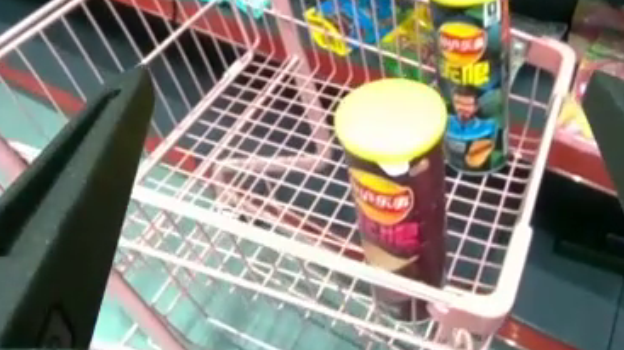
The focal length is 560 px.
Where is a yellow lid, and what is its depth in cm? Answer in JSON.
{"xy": [390, 112], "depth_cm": 33.7}
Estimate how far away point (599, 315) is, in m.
0.978
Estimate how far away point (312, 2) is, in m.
0.968
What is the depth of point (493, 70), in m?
0.483
